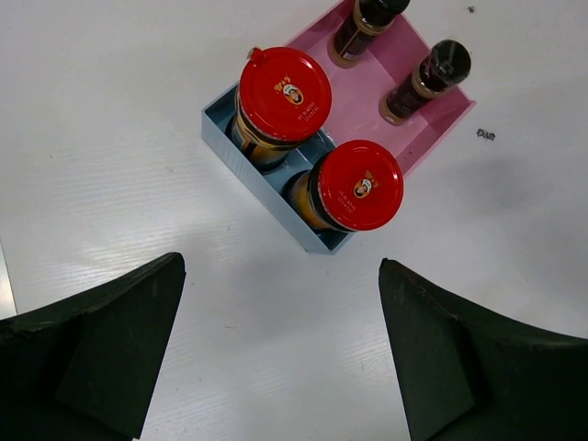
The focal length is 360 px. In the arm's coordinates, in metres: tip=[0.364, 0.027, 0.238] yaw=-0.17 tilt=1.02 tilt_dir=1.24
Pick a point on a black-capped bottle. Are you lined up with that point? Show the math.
Black-capped bottle: at (446, 66)
Where the gripper would land if it went straight down: (232, 265)
Error right in the image ~ 0.175 m
Error up in the image ~ 0.177 m
Image right, in the arm's axes = (cos(yaw), sin(yaw)) = (cos(-0.17), sin(-0.17)) = (0.986, -0.169)
Image up, in the arm's axes = (-sin(yaw), cos(yaw)) = (0.169, 0.986)
Move = error right * image right + error up * image up = 0.175 * (0.986, -0.169) + 0.177 * (0.169, 0.986) = (0.202, 0.145) m
New position = tip + move = (0.364, 0.027) + (0.202, 0.145) = (0.566, 0.172) m
Distance to move = sqrt(0.202**2 + 0.145**2) = 0.249 m
Lined up (within 0.02 m)? 0.249 >= 0.02, so no
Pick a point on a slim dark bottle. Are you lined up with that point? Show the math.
Slim dark bottle: at (372, 17)
Where the gripper would land if it went straight down: (232, 265)
Error right in the image ~ 0.112 m
Error up in the image ~ 0.223 m
Image right, in the arm's axes = (cos(yaw), sin(yaw)) = (cos(-0.17), sin(-0.17)) = (0.986, -0.169)
Image up, in the arm's axes = (-sin(yaw), cos(yaw)) = (0.169, 0.986)
Move = error right * image right + error up * image up = 0.112 * (0.986, -0.169) + 0.223 * (0.169, 0.986) = (0.148, 0.201) m
New position = tip + move = (0.364, 0.027) + (0.148, 0.201) = (0.512, 0.228) m
Distance to move = sqrt(0.148**2 + 0.201**2) = 0.250 m
Lined up (within 0.02 m)? 0.250 >= 0.02, so no
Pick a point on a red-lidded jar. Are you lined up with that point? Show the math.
Red-lidded jar: at (282, 96)
Where the gripper would land if it went straight down: (232, 265)
Error right in the image ~ 0.018 m
Error up in the image ~ 0.113 m
Image right, in the arm's axes = (cos(yaw), sin(yaw)) = (cos(-0.17), sin(-0.17)) = (0.986, -0.169)
Image up, in the arm's axes = (-sin(yaw), cos(yaw)) = (0.169, 0.986)
Move = error right * image right + error up * image up = 0.018 * (0.986, -0.169) + 0.113 * (0.169, 0.986) = (0.037, 0.108) m
New position = tip + move = (0.364, 0.027) + (0.037, 0.108) = (0.401, 0.135) m
Distance to move = sqrt(0.037**2 + 0.108**2) = 0.114 m
Lined up (within 0.02 m)? 0.114 >= 0.02, so no
